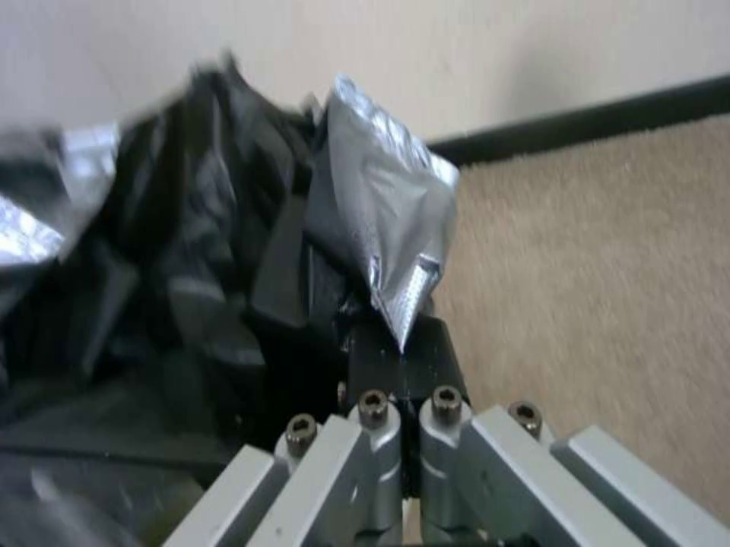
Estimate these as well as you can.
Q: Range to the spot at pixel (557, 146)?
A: 61.7 cm
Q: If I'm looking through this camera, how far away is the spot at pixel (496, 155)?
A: 64.3 cm
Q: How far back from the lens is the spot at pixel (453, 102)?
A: 59.8 cm
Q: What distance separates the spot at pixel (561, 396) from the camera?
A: 44.8 cm
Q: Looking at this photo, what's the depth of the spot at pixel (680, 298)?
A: 47.0 cm
